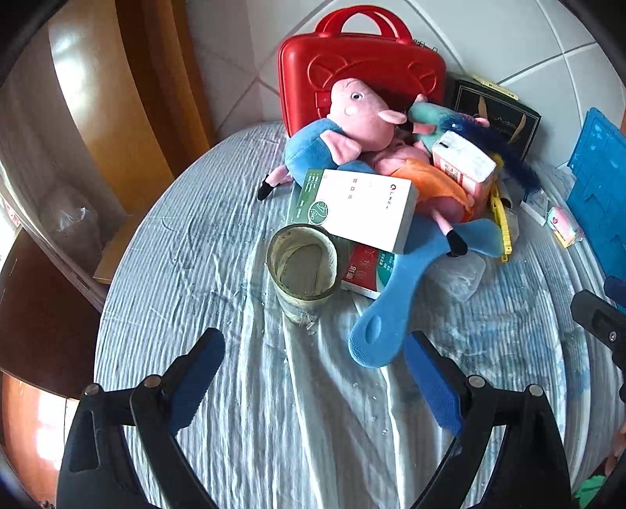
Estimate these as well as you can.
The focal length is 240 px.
Any idea how wide the white box at (364,208) is?
74 mm or so.

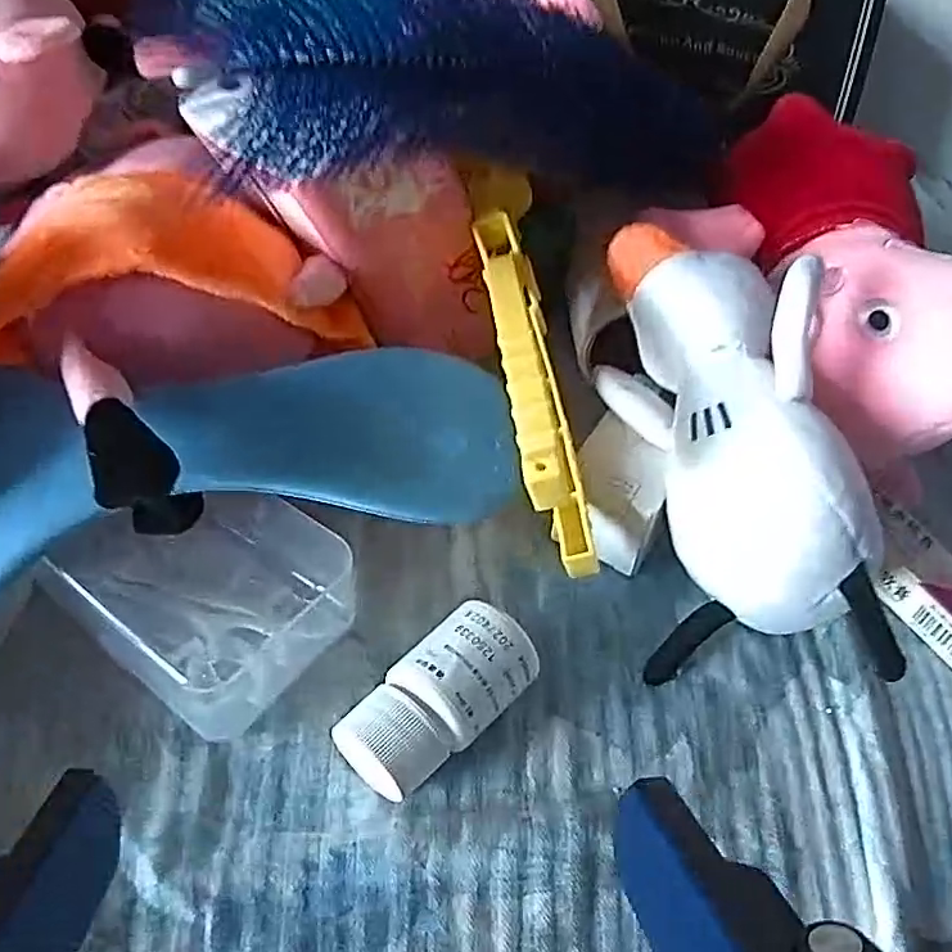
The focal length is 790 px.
Any idea how wide the small white ribbed-cap plastic bottle at (440,696) is?
27 mm or so.

